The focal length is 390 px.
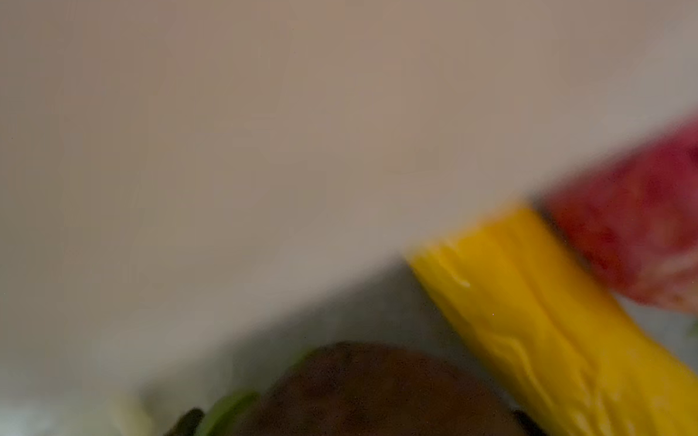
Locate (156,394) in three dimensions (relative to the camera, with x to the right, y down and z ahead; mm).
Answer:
(-51, 44, 108)

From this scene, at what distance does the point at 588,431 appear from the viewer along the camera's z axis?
0.227ft

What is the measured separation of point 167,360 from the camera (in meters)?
0.107

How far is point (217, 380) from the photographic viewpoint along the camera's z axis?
0.106 meters

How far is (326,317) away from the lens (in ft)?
0.332

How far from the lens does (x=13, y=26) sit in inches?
4.21

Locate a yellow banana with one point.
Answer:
(581,368)

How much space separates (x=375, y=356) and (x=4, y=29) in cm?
12.6

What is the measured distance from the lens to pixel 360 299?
10.0 centimetres

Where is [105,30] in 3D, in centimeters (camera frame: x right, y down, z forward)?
(-6.4, -4.7, 10.4)

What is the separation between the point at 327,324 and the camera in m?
0.101

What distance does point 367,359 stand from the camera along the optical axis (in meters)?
0.082
